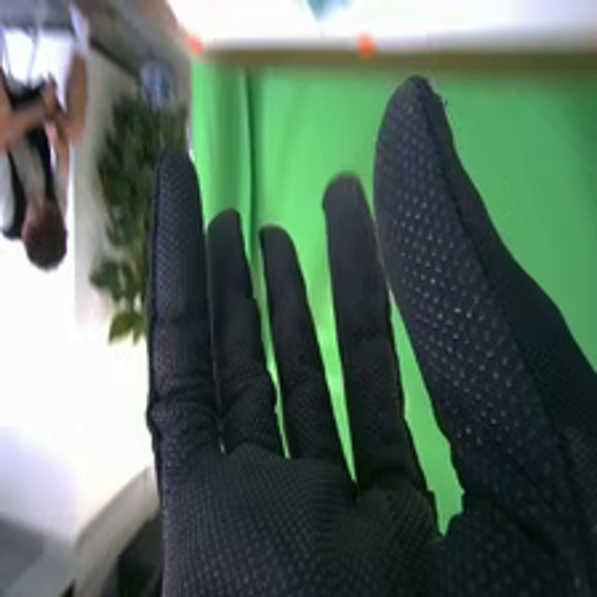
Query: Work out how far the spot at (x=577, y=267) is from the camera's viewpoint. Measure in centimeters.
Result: 93.8 centimeters
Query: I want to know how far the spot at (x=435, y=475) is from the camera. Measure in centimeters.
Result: 109.4 centimeters
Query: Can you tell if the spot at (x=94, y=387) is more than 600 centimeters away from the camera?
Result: No
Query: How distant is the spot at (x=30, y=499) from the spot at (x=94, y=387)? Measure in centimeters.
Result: 70.9 centimeters
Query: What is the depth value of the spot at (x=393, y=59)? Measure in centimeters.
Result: 23.8 centimeters
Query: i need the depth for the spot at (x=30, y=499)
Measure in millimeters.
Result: 2616 millimeters
